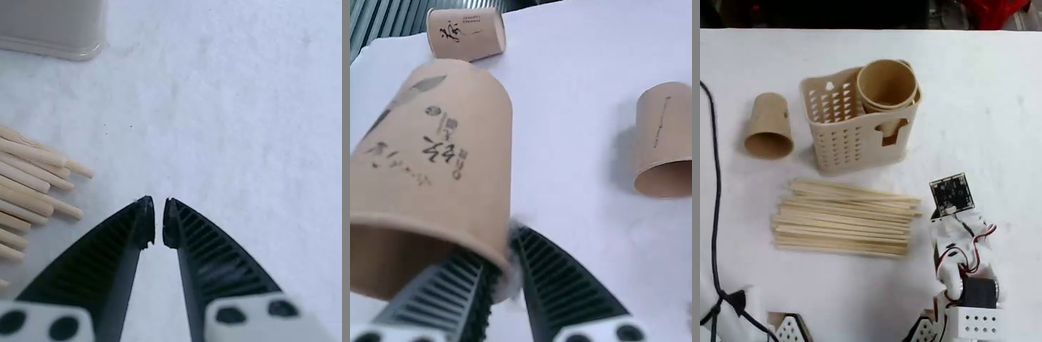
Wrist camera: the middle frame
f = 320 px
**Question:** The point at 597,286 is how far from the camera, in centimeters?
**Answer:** 11.2cm

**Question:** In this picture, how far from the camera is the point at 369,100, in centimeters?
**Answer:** 42.5cm

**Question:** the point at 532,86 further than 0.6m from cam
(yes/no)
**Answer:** no

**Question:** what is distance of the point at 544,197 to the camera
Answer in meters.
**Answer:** 0.322m

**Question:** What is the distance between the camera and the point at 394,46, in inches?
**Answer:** 17.1in

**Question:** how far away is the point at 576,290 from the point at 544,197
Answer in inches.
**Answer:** 8.3in

